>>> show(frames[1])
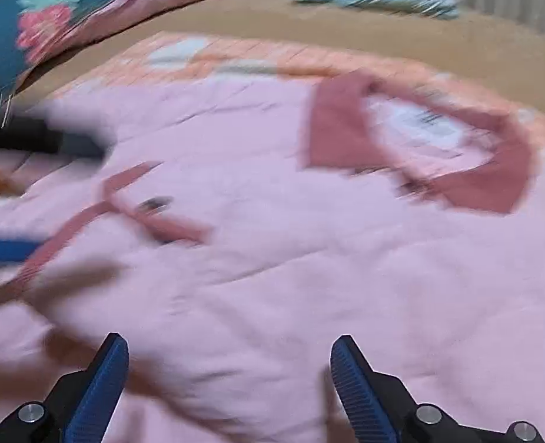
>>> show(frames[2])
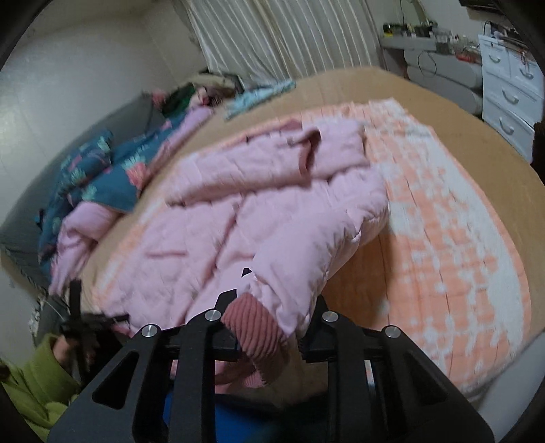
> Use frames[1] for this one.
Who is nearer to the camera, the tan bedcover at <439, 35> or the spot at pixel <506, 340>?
The spot at pixel <506, 340>.
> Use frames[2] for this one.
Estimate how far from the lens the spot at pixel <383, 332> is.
~66 millimeters.
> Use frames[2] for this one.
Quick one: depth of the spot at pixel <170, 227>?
~459 millimeters.
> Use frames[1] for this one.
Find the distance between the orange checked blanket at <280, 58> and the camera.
~499 millimeters.
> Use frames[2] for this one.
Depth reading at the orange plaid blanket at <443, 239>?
~218 millimeters.
